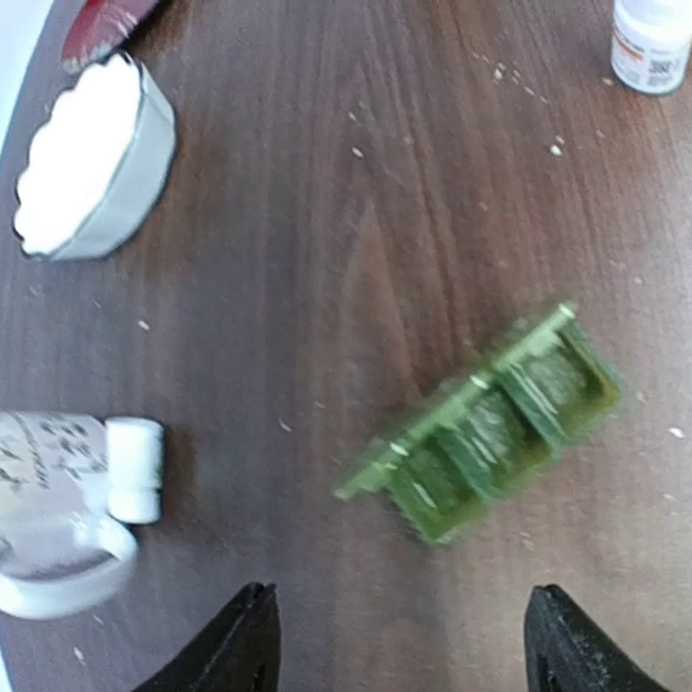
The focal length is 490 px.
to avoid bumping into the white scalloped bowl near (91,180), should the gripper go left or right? right
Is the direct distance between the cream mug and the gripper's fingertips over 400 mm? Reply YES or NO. NO.
